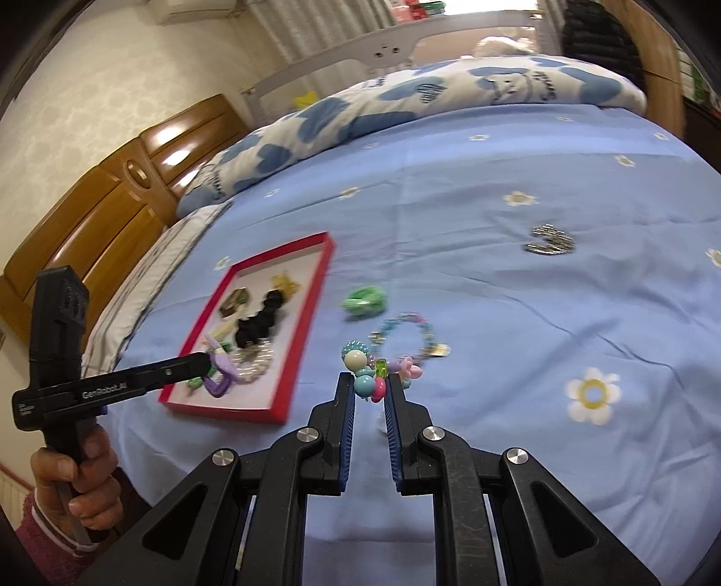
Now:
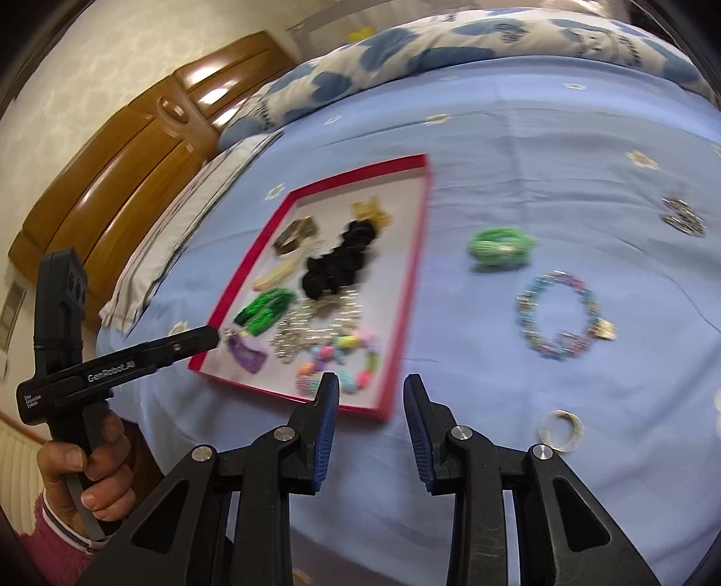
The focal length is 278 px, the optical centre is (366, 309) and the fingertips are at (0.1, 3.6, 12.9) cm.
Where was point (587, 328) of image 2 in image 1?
[422, 350]
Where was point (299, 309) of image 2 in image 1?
[233, 356]
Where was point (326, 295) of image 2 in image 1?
[250, 345]
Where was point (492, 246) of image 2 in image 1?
[354, 302]
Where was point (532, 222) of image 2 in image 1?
[396, 278]
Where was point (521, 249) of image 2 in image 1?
[375, 301]
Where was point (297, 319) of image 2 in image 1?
[232, 363]
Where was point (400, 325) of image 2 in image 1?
[288, 360]
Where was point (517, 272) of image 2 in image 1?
[377, 317]
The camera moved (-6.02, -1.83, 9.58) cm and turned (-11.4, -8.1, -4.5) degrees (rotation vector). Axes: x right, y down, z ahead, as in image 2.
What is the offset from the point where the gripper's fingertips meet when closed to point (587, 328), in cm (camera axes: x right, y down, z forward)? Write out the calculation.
Same point in image 1: (422, 350)
Lens distortion: too large to triangulate
Estimated depth ≈ 13.6 cm
Right of the camera ≈ 14.1 cm
Down from the camera ≈ 1.2 cm
Offset = (right, down, depth) − fingertips = (14.1, 1.2, 13.6) − (0.1, 3.6, 12.9) = (14.0, -2.4, 0.7) cm
Between the fingers? no
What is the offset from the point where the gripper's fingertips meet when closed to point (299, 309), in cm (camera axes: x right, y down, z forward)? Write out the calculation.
Same point in image 1: (233, 356)
Lens distortion: too large to triangulate
Estimated depth ≈ 23.7 cm
Right of the camera = (x − centre x) × depth / focal length = (299 − 366) × 23.7 / 278 = -5.7 cm
Down from the camera = (y − centre y) × depth / focal length = (309 − 309) × 23.7 / 278 = 0.0 cm
Offset = (right, down, depth) − fingertips = (-5.7, 0.0, 23.7) − (0.1, 3.6, 12.9) = (-5.8, -3.6, 10.8) cm
Between the fingers? no
